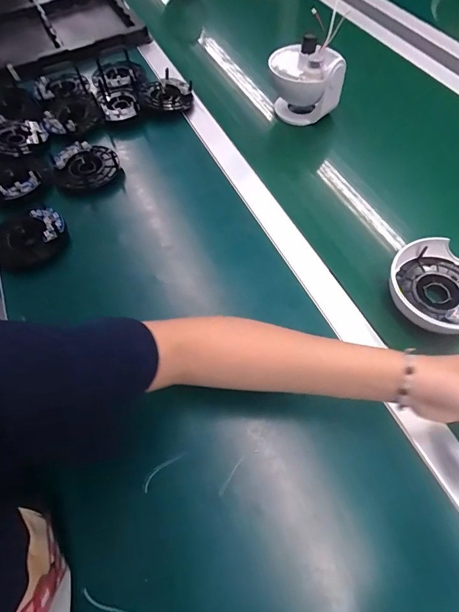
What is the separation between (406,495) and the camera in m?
0.383

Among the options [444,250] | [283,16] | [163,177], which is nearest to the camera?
[444,250]

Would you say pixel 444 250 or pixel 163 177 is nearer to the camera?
pixel 444 250

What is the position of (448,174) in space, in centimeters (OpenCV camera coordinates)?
(45.2, -27.2, 74.8)

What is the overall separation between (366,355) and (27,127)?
25.66 inches

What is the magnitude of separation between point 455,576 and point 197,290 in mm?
393

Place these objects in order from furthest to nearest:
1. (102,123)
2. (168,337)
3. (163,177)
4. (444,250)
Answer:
(102,123) → (163,177) → (444,250) → (168,337)

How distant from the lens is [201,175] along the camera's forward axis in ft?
1.742

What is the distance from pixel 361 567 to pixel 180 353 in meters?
0.292

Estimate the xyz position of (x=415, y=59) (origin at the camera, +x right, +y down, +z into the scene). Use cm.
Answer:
(32.2, -42.7, 62.8)

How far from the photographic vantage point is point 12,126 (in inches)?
24.07

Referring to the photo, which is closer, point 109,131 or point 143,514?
point 143,514

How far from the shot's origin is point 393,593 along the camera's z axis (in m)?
0.352

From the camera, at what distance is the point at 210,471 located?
1.152 ft

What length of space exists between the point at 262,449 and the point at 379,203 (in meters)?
0.653

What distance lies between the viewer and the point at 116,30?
78.6cm

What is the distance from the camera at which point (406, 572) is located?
1.173 feet

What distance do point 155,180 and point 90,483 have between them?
420mm

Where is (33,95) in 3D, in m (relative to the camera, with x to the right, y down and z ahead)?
(-0.351, -0.376, 0.649)

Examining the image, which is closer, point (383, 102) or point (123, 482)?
point (123, 482)

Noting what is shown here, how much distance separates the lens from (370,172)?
2.526ft

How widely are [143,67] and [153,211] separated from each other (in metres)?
0.389

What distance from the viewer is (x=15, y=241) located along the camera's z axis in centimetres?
49.6
